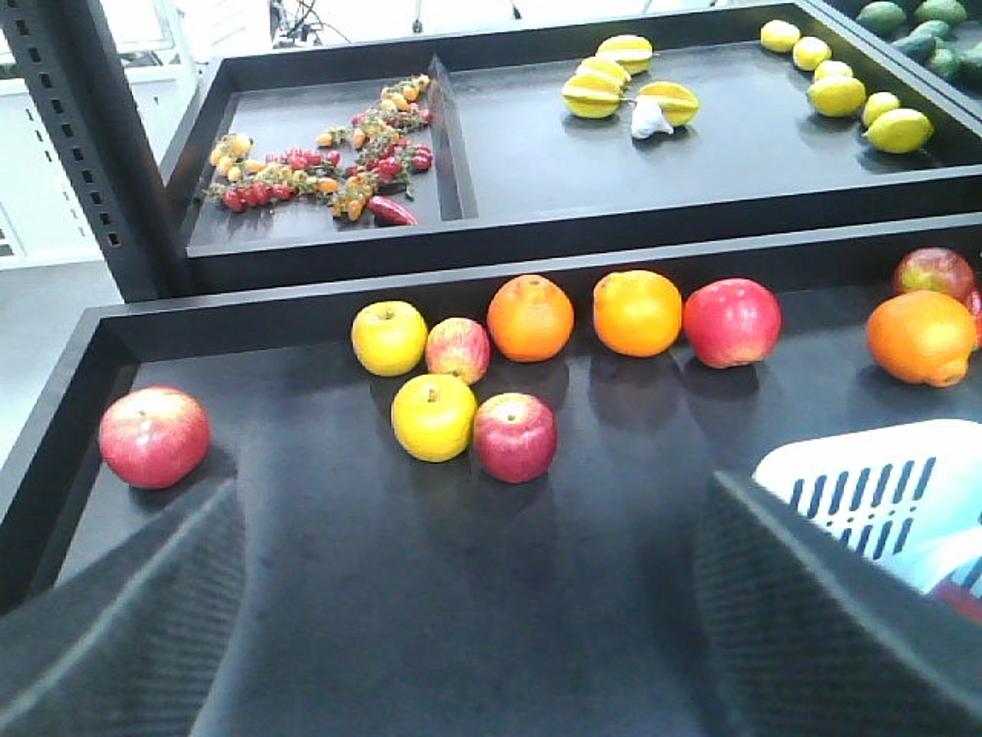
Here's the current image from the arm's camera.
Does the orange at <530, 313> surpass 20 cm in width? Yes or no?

No

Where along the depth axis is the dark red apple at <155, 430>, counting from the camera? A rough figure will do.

66 cm

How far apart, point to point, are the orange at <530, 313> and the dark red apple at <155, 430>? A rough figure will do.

36 cm

